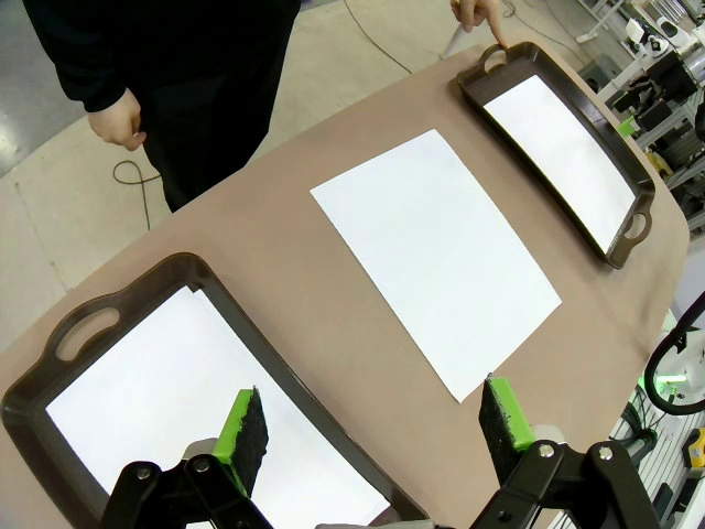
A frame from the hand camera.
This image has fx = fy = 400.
Question: I'd like to know which is nearer the camera: the spot at pixel [243, 363] or the spot at pixel [512, 263].
Answer: spot at pixel [243, 363]

Question: Measure the spot at pixel [190, 260] to the spot at pixel [455, 422], straight line. In inches, please. A rough figure will do. Digits only.
Answer: 13

Question: How far do you reckon the spot at pixel [567, 405] is from the spot at pixel [512, 263], in inches? A rough figure will do. Digits only.
Answer: 8

